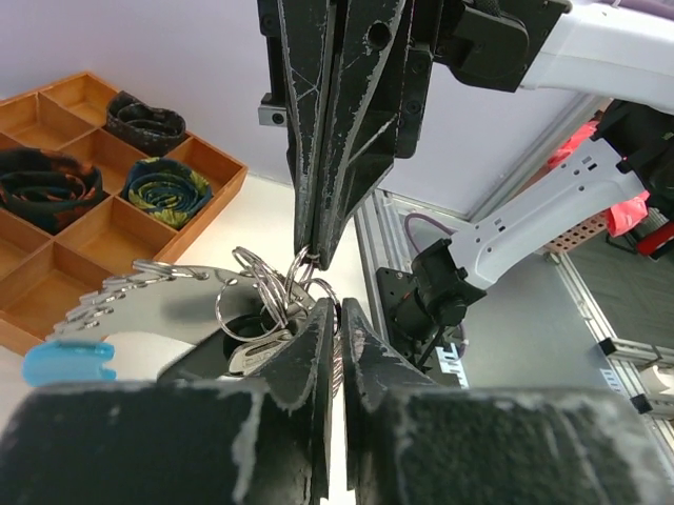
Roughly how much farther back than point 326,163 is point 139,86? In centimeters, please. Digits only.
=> 45.0
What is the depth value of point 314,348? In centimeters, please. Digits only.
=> 9.6
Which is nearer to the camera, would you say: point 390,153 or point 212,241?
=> point 390,153
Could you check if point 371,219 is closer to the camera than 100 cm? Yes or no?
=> Yes
